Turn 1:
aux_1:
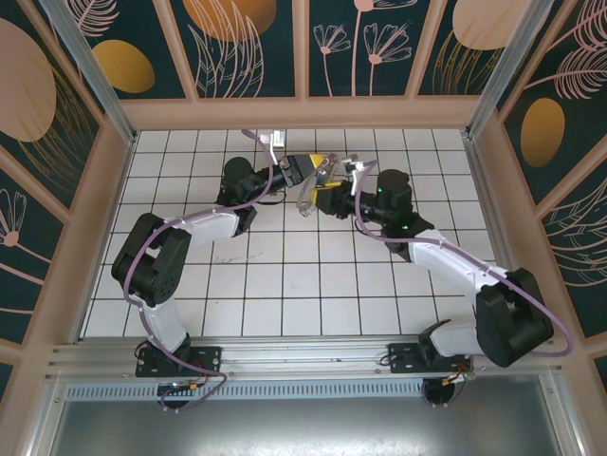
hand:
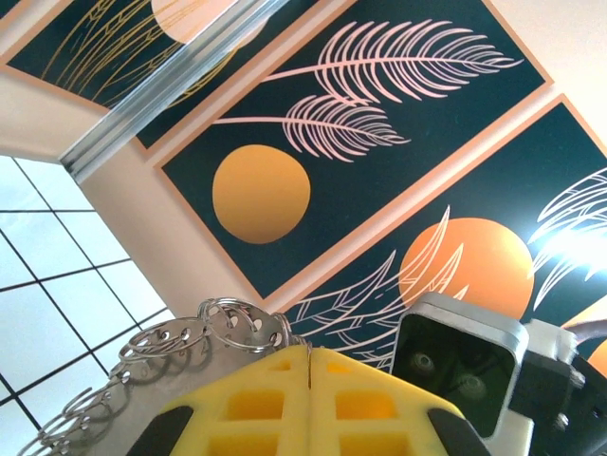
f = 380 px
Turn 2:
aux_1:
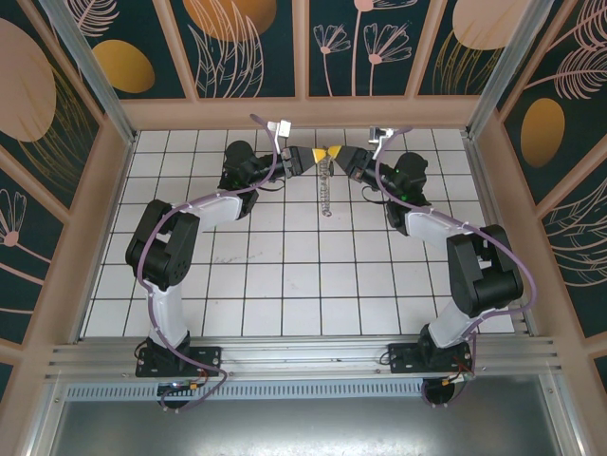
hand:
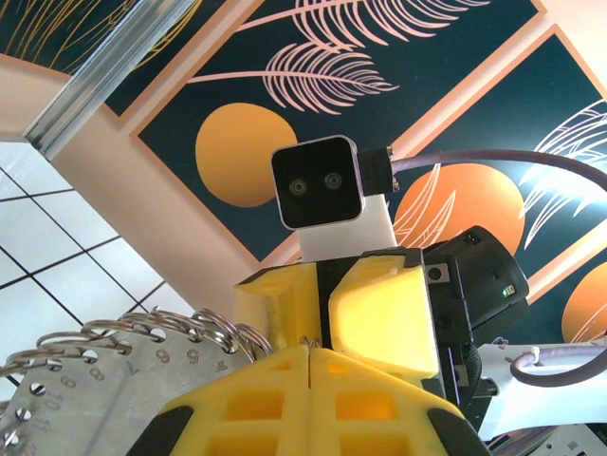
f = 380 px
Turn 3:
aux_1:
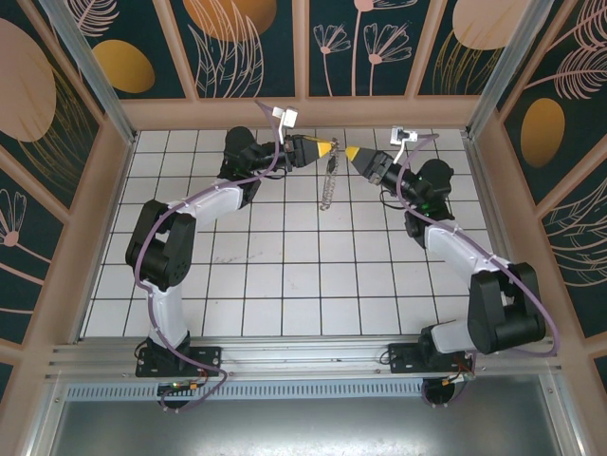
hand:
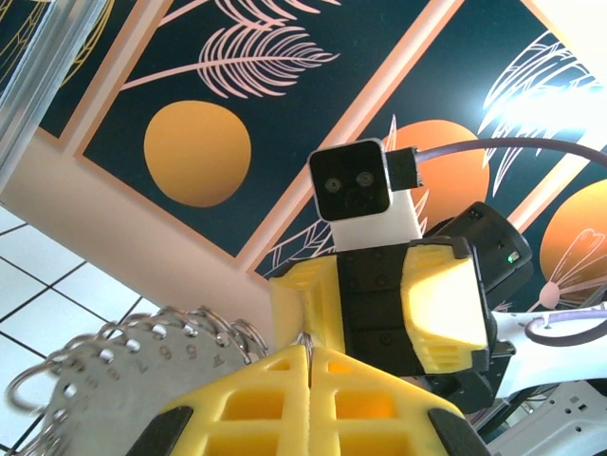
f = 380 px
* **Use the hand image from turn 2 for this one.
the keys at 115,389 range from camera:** 109 millimeters
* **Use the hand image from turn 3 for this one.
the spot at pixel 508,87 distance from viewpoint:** 611 millimeters
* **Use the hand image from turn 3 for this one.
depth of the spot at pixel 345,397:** 72 millimeters
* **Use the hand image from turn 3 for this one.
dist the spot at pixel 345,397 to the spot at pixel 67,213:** 703 millimeters
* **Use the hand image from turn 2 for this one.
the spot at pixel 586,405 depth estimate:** 293 millimeters
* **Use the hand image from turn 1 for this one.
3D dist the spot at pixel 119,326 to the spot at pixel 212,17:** 508 millimeters
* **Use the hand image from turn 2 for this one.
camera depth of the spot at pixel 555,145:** 626 millimeters
